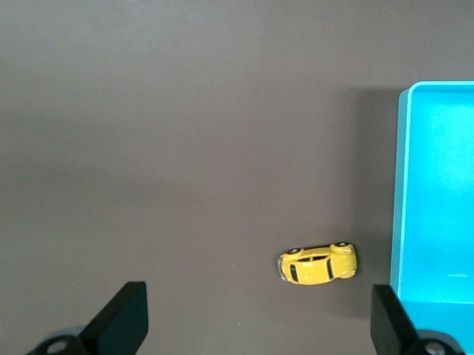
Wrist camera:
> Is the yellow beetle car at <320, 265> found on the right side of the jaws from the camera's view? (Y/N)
Y
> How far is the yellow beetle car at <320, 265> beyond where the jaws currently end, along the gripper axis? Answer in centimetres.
34.1 cm
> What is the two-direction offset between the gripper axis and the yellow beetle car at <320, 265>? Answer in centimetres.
5.7 cm to the right and 13.2 cm down
